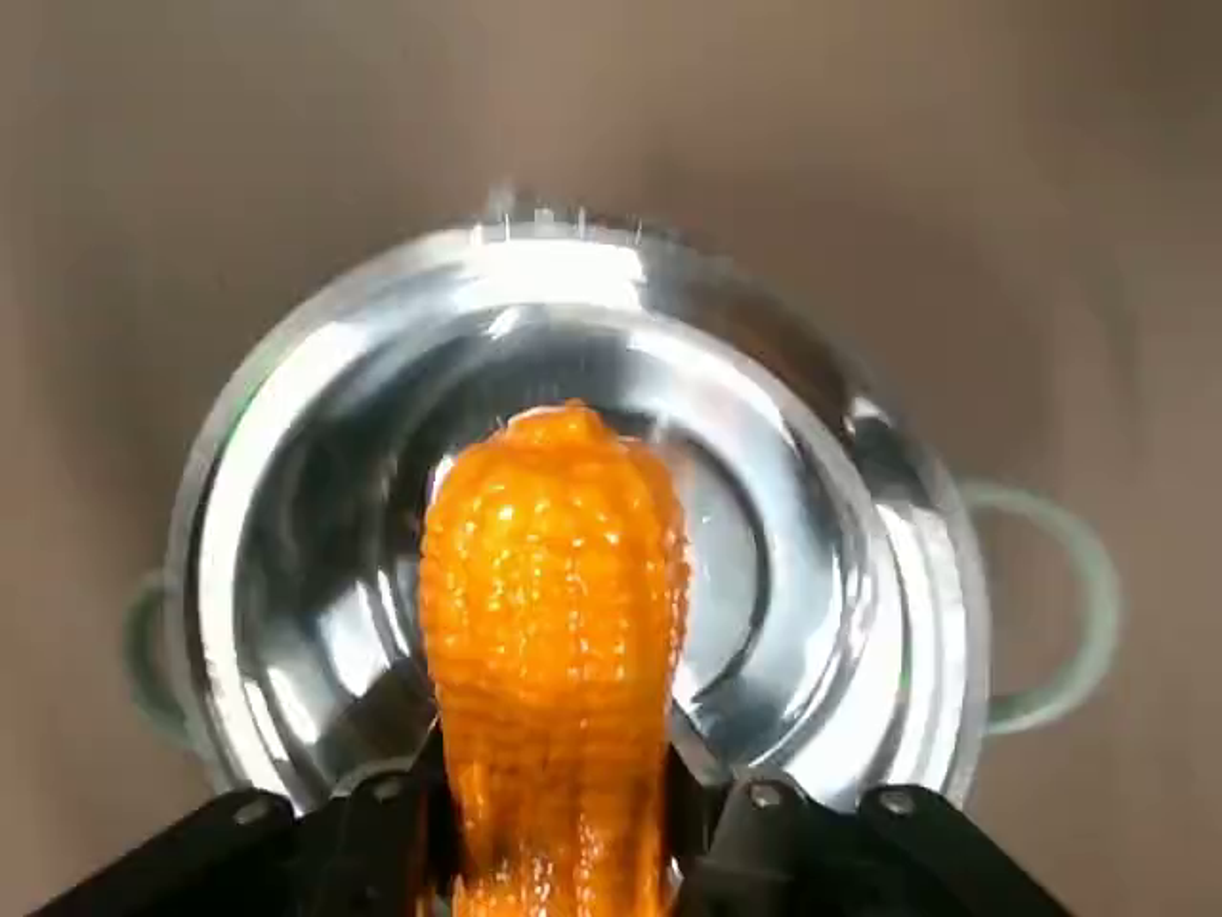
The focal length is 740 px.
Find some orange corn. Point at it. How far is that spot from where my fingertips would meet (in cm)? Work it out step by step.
Where the fingertips would meet: at (573, 721), depth ≈ 15.6 cm
Orange corn: at (556, 652), depth ≈ 11.1 cm
Ahead = object depth − fingertip depth = 11.1 − 15.6 = -4.5 cm
Right of the fingertips ≈ 0.0 cm
Down from the fingertips ≈ -2.6 cm
Straight-line distance = √(ahead² + right² + down²) = √((-4.5)² + 0.0² + (-2.6)²) = 5.2 cm
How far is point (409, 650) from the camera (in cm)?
19.2
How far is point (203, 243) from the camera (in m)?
0.371
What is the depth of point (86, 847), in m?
0.439
